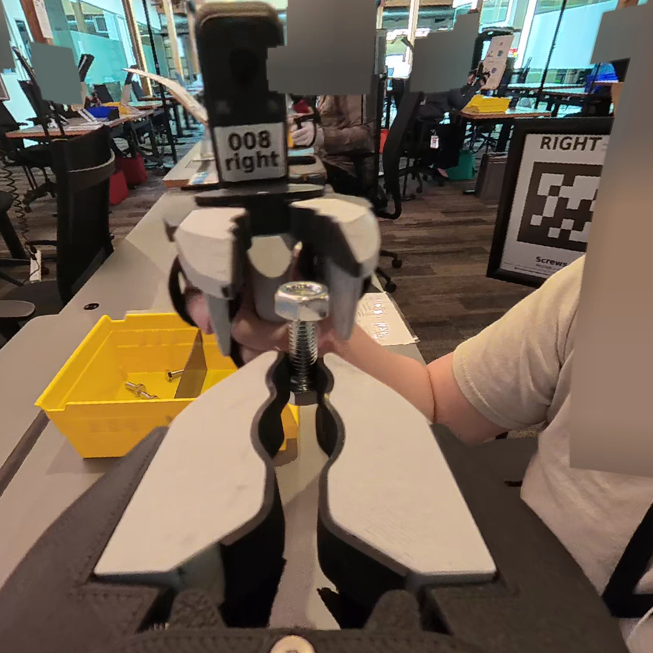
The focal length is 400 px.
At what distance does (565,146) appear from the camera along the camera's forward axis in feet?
2.555

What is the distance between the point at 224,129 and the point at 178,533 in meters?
0.230

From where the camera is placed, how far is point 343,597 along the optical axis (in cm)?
33.8

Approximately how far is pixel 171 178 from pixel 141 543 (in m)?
2.062

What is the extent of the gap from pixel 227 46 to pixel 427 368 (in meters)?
0.360

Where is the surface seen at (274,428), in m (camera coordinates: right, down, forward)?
(-0.013, 0.027, 0.099)

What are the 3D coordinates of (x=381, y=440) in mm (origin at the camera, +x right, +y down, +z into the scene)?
(12, 27, 88)

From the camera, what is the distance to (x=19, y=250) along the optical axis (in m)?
2.895

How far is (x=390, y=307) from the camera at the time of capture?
2.796 ft

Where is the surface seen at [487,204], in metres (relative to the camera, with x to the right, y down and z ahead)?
(1.551, -1.117, 4.191)

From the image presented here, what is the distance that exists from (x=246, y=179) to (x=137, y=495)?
8.88 inches

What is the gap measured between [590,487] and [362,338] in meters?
0.233

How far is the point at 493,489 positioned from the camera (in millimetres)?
76

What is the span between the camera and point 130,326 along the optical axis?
0.608 metres

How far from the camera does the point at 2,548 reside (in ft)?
1.216

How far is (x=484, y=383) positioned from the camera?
401 mm

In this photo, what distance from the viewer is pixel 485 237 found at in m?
3.398

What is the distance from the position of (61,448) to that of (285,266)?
1.540 feet
